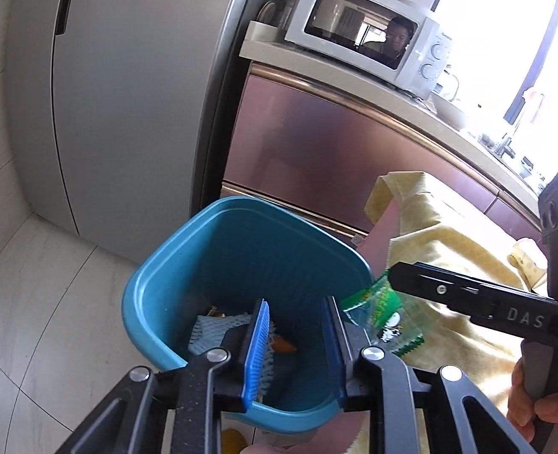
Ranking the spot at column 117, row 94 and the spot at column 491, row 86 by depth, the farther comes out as the spot at column 491, row 86.
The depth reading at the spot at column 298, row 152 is 0.594 metres.
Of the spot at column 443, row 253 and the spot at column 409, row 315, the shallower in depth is the spot at column 409, row 315.
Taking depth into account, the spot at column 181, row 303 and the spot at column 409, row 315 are 0.237 metres apart.
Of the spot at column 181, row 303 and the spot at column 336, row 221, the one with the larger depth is the spot at column 336, row 221.
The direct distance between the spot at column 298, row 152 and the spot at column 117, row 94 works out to 0.456 metres.
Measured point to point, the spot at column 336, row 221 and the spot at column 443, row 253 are 0.476 metres apart.
